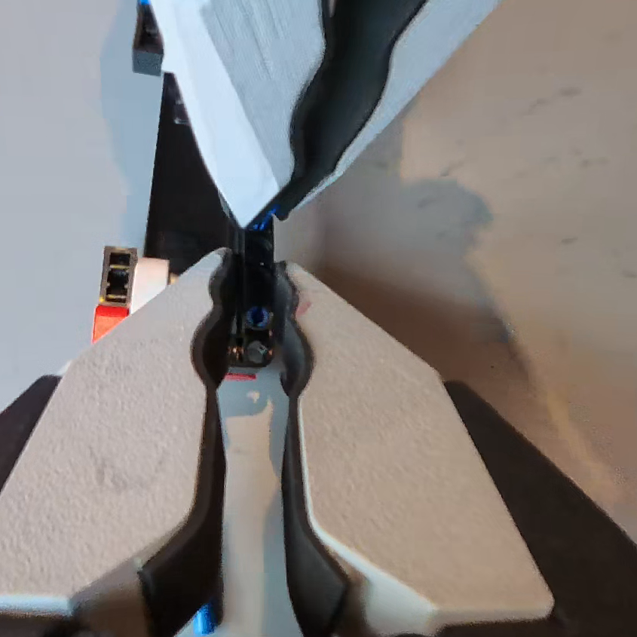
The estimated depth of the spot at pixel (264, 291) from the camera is 0.137 m.
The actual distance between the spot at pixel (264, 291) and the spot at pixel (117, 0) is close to 0.125 m.
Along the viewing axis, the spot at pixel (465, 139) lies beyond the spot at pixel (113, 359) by 0.089 m.
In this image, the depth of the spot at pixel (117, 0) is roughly 0.193 m.
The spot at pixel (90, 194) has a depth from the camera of 0.171 m.
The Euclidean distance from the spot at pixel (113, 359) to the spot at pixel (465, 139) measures 0.131 m.
